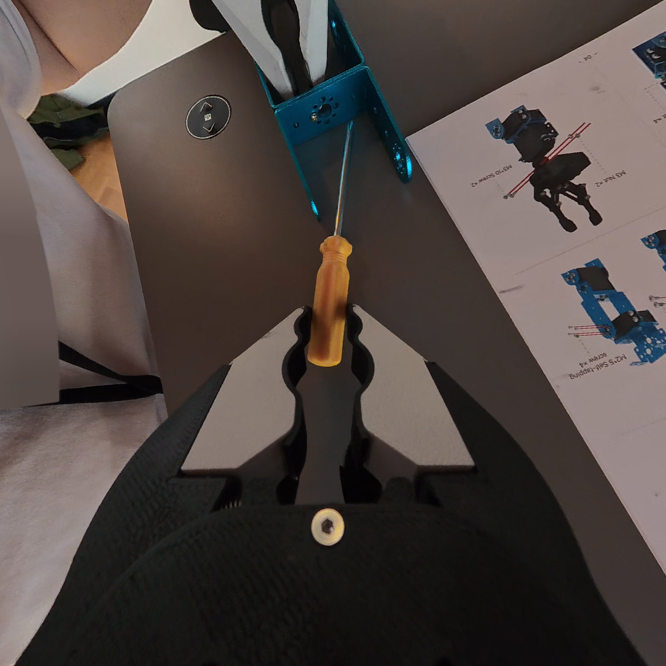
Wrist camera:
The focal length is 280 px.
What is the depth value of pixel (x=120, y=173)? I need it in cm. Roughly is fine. 20 cm
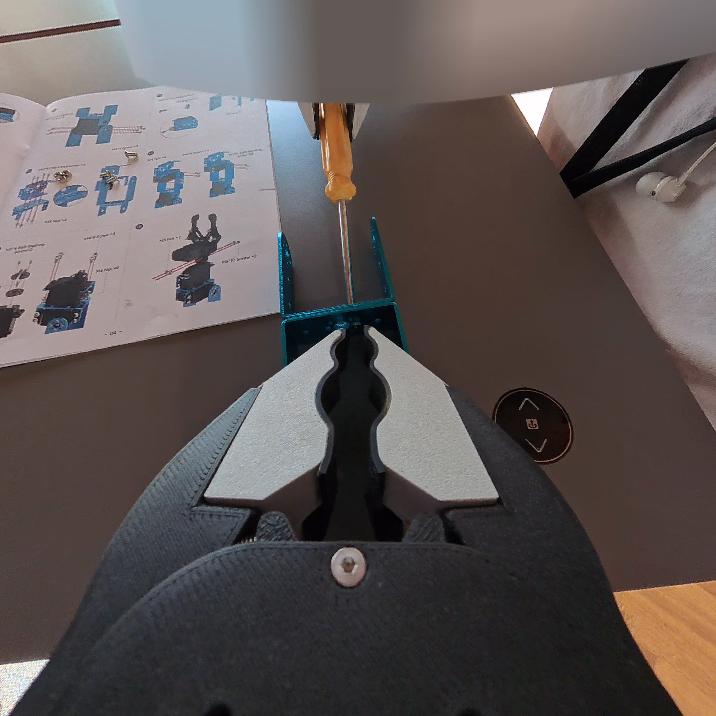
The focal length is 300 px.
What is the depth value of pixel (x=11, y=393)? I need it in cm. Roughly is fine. 16 cm
